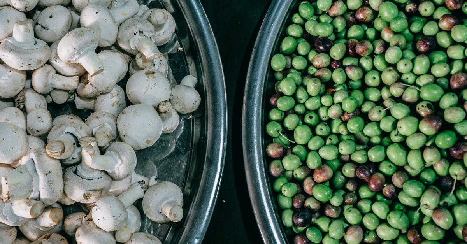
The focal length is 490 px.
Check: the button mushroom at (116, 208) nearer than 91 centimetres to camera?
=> Yes
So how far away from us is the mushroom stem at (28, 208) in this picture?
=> 48.6 centimetres
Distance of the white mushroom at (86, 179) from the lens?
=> 51.9 centimetres
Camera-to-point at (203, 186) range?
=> 60.6 centimetres
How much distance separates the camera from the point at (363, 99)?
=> 61.6 centimetres
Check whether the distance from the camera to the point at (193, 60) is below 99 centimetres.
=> Yes
